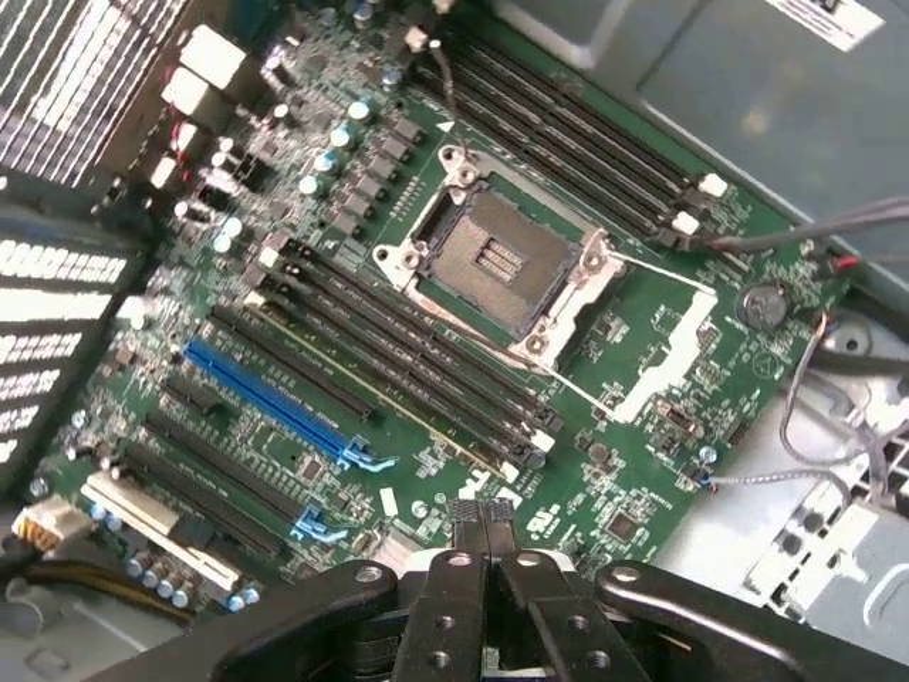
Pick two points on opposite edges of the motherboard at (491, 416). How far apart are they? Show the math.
Physical size ≈ 28.2 cm
Endpoints: (175, 206), (670, 535)
Size in pixels = √((670 - 175)² + (535 - 206)²) = 594 px
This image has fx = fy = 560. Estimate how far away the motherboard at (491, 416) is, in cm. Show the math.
Depth = focal length · physical size / size in pixels = 560 · 28.2 / 594 = 26.6 cm
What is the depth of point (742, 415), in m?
0.27
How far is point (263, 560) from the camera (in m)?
0.28
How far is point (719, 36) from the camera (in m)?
0.18
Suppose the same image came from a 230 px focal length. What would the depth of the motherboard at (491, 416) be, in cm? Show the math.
Depth = focal length · physical size / size in pixels = 230 · 28.2 / 594 = 10.9 cm
